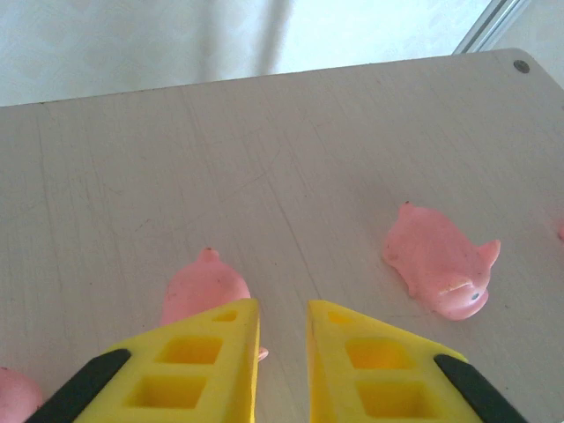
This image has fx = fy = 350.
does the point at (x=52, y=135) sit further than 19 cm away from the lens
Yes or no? no
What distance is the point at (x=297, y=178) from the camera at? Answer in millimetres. 162 mm
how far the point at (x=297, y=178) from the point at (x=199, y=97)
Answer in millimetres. 65 mm
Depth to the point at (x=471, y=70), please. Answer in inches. 9.2 in
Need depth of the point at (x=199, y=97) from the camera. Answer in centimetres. 17.3 cm
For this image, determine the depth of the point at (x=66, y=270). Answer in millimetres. 123 mm
